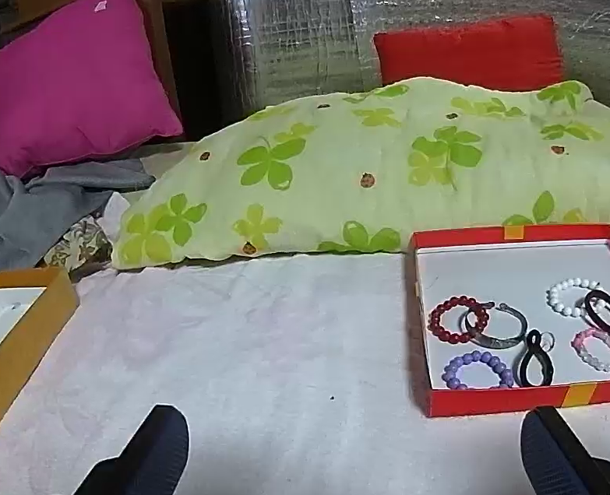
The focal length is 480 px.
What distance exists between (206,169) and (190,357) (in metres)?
0.305

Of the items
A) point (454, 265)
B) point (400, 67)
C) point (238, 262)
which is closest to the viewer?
point (454, 265)

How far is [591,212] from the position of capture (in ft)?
1.747

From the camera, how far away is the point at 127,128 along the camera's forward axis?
32.35 inches

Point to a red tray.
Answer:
(562, 399)

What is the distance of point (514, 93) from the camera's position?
79.8 cm

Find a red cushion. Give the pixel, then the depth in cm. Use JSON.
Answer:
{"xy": [469, 57], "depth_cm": 94.6}

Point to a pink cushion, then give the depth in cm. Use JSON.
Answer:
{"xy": [79, 84], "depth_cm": 78.8}

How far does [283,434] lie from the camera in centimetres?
37.1

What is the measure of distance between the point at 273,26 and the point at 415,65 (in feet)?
1.174

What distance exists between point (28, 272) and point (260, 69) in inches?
30.38

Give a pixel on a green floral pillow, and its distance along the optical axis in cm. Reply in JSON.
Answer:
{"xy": [414, 170], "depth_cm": 58.4}

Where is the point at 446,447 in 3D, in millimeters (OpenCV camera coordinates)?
(107, 153, 332)

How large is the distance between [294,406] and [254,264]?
258 millimetres

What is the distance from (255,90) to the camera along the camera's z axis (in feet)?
3.837

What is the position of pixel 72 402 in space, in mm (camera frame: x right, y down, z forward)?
(-245, 155, 437)

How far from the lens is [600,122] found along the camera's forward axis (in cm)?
65.3

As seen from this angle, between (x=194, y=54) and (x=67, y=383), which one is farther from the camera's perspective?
(x=194, y=54)

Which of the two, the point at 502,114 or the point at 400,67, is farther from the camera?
the point at 400,67

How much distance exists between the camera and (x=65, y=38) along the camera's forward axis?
0.801 meters

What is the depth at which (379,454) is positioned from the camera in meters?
0.341
